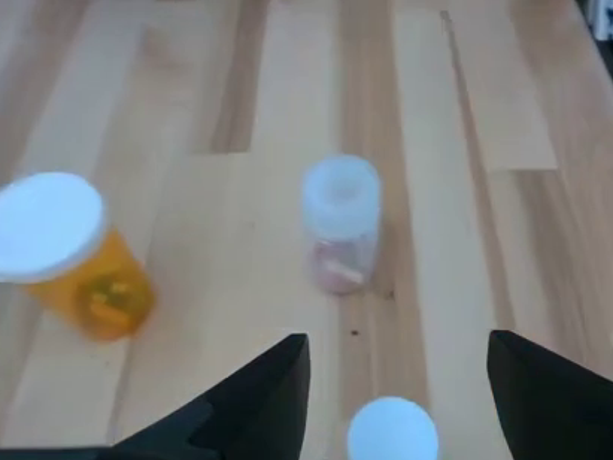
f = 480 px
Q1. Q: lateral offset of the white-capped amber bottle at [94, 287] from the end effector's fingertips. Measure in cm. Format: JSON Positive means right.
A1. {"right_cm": -10.9}

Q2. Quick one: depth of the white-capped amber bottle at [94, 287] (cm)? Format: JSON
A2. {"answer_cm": 18.5}

